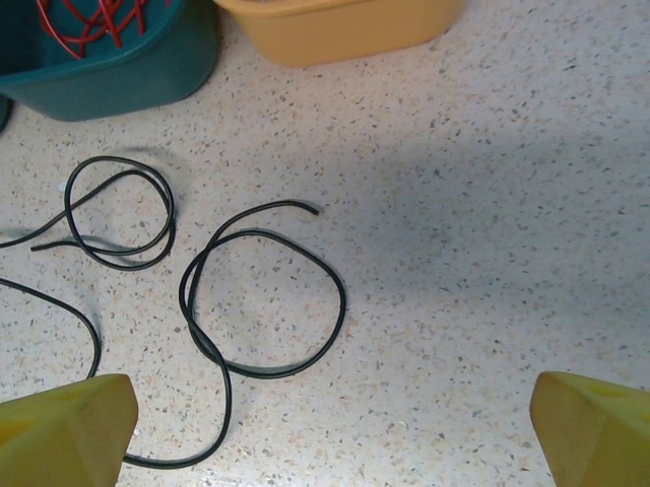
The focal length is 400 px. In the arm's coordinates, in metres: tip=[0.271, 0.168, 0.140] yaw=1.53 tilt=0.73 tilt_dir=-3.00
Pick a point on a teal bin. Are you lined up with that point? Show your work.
Teal bin: pixel (160, 65)
Spot straight below the gripper: (370, 369)
Gap right in the image ≈ -0.111 m
Gap up in the image ≈ 0.171 m
Image right, in the arm's axes = (cos(yaw), sin(yaw)) = (cos(1.53), sin(1.53)) = (0.041, 0.999)
Image up, in the arm's axes = (-sin(yaw), cos(yaw)) = (-0.999, 0.041)
Move = gap right × image right + gap up × image up = -0.111 × (0.041, 0.999) + 0.171 × (-0.999, 0.041) = (-0.175, -0.104) m
Goal = tip + move = (0.271, 0.168) + (-0.175, -0.104) = (0.096, 0.064) m
Length of the move = √((-0.175)² + (-0.104)²) = 0.204 m
Lined up (within 0.02 m)? 0.204 ≥ 0.02, so no
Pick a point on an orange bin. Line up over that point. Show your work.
Orange bin: pixel (297, 32)
Spot straight below the gripper: (370, 369)
Gap right in the image ≈ -0.030 m
Gap up in the image ≈ 0.181 m
Image right, in the arm's axes = (cos(yaw), sin(yaw)) = (cos(1.53), sin(1.53)) = (0.041, 0.999)
Image up, in the arm's axes = (-sin(yaw), cos(yaw)) = (-0.999, 0.041)
Move = gap right × image right + gap up × image up = -0.030 × (0.041, 0.999) + 0.181 × (-0.999, 0.041) = (-0.182, -0.023) m
Goal = tip + move = (0.271, 0.168) + (-0.182, -0.023) = (0.089, 0.145) m
Length of the move = √((-0.182)² + (-0.023)²) = 0.183 m
Already lined up (within 0.02 m)? 0.183 ≥ 0.02, so no
